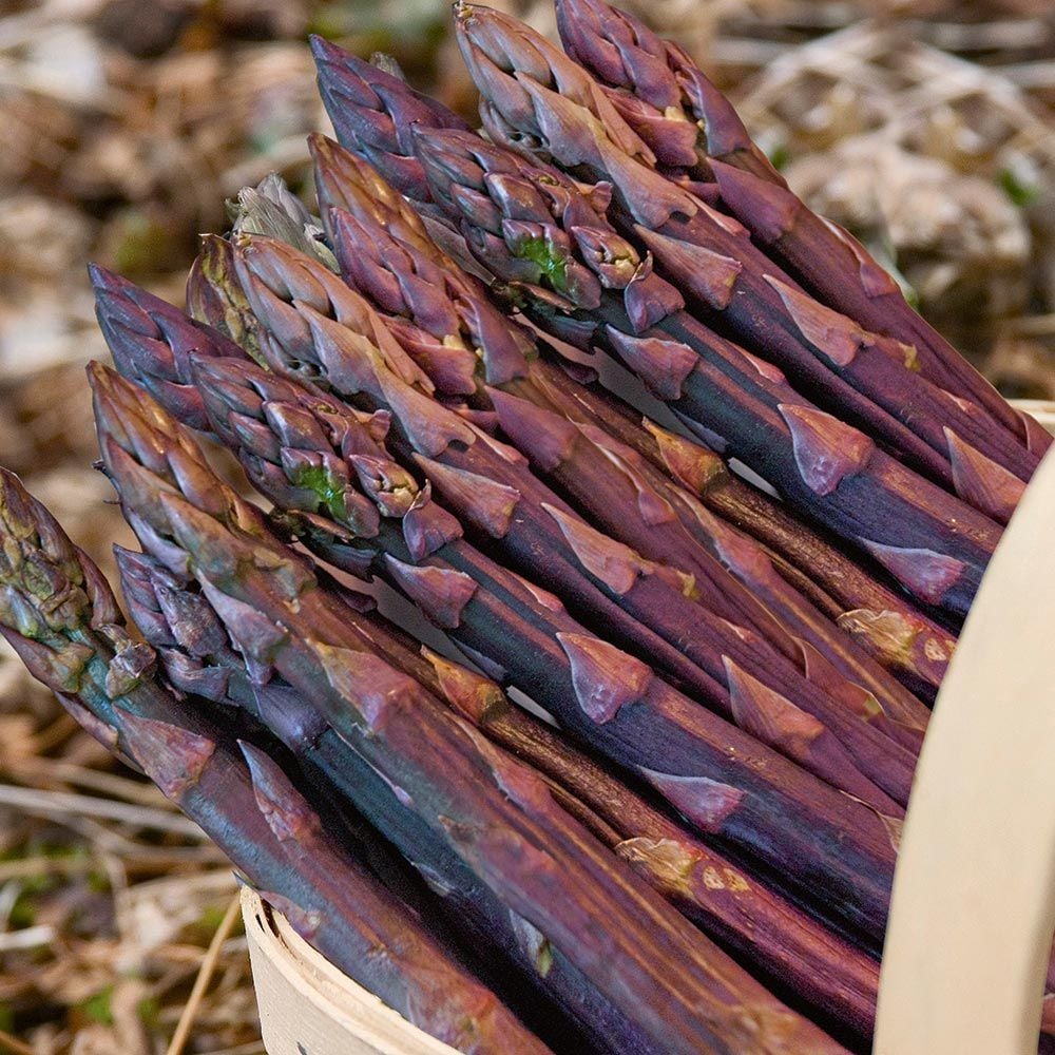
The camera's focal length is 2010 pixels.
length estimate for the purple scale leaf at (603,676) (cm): 1.4
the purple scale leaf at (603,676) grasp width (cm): 1.0
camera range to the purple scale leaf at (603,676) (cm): 28.5
